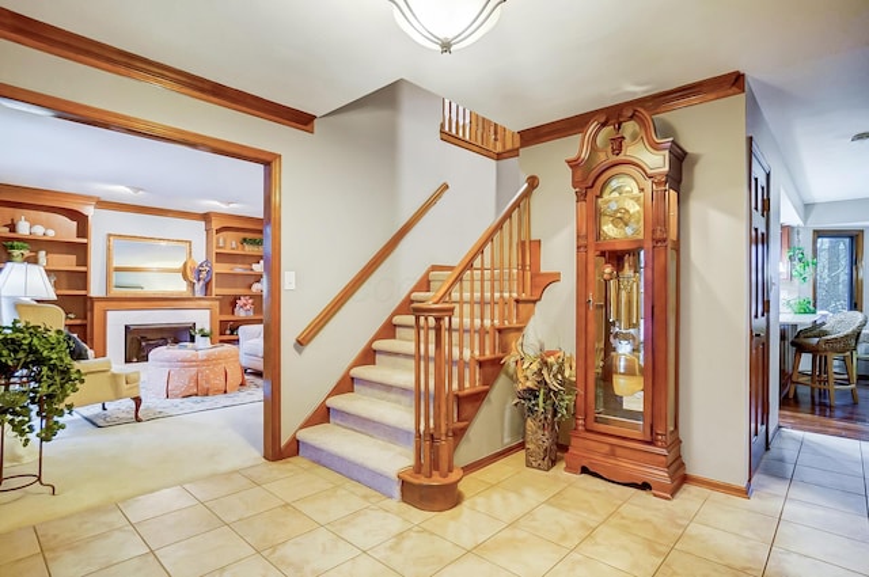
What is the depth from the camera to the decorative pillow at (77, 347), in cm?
402.0
